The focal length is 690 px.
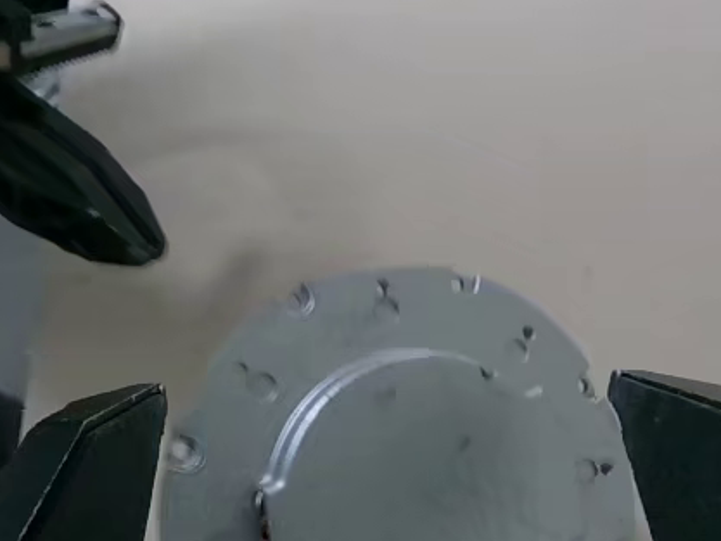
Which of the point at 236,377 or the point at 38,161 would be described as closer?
the point at 236,377

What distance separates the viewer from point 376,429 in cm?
10.5

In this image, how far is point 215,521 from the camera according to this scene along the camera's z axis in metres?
0.10

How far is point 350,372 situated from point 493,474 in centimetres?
2.8

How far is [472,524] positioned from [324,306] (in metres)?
0.04

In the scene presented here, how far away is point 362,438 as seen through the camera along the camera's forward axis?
10.4cm

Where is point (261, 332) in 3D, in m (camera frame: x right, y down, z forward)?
(-0.015, 0.010, 0.106)

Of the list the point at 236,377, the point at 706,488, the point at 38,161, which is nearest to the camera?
the point at 706,488

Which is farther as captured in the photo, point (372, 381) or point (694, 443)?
point (372, 381)

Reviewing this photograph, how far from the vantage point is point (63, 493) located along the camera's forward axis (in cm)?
6.4

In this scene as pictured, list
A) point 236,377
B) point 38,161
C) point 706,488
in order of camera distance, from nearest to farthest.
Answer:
1. point 706,488
2. point 236,377
3. point 38,161

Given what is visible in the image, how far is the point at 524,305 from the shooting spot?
11.6cm

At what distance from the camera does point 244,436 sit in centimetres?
10.1

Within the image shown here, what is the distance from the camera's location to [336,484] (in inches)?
3.99

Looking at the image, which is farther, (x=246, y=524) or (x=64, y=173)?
(x=64, y=173)

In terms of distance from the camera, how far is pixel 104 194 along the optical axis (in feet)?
0.63

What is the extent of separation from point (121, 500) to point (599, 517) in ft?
0.25

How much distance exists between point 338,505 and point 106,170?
13.6 centimetres

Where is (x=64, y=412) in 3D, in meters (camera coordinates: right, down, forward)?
(-0.037, 0.018, 0.083)

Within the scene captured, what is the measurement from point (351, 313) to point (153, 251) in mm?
106

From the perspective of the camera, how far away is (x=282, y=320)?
10.7 centimetres

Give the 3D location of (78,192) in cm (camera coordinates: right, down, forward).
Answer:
(-7.9, -2.2, 18.9)
